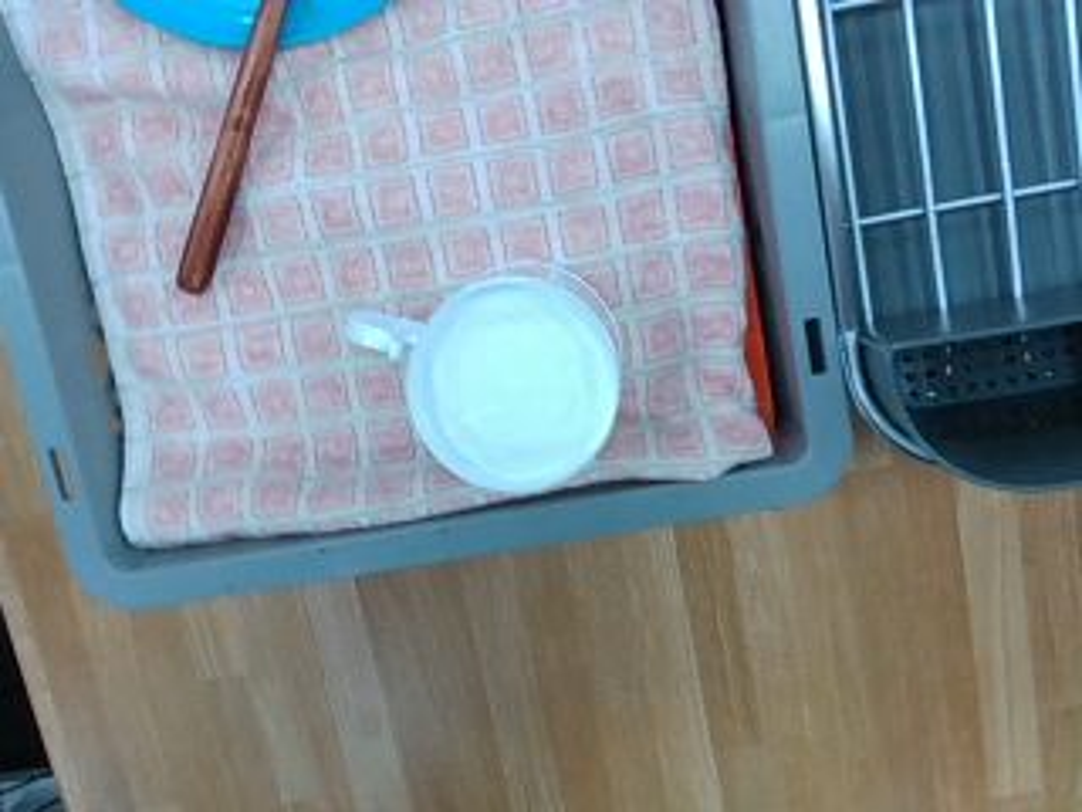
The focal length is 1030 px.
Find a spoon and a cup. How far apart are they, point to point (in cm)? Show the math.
Spoon: pixel (234, 153), depth ≈ 37.6 cm
Cup: pixel (515, 377), depth ≈ 32.1 cm
Offset across the image ≈ 13.2 cm
Depth offset = 37.6 - 32.1 = 5.5 cm
Straight-line distance = √(offset across the image² + depth offset²) = √(13.2² + 5.5²) = 14.3 cm
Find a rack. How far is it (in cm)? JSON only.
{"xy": [931, 137], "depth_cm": 42.8}
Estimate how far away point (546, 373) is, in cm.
32.0
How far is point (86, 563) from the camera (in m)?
0.397
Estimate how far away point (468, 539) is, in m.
0.386
